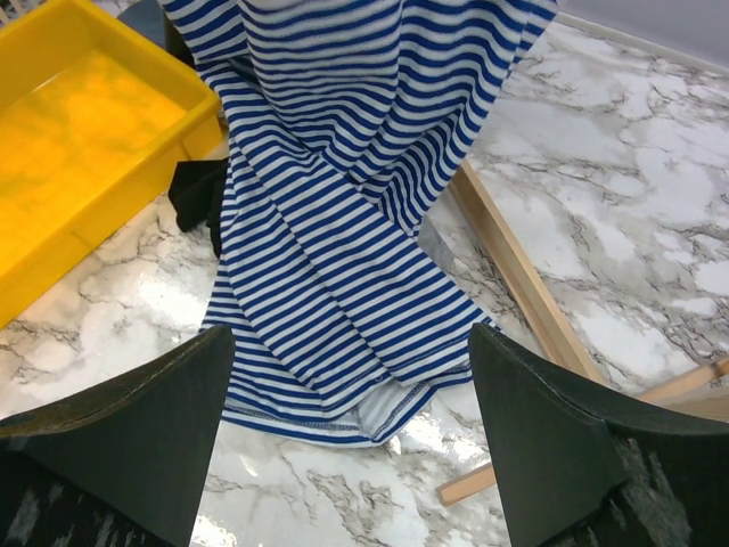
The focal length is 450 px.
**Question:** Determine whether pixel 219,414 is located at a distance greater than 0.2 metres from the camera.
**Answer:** Nope.

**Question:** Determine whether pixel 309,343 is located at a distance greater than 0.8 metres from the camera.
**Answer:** Nope.

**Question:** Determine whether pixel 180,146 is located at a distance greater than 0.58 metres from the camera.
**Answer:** Nope.

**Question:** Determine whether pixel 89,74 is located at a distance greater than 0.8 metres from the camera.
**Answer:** Nope.

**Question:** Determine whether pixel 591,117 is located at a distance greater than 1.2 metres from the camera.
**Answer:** Nope.

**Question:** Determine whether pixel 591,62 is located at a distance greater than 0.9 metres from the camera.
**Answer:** Nope.

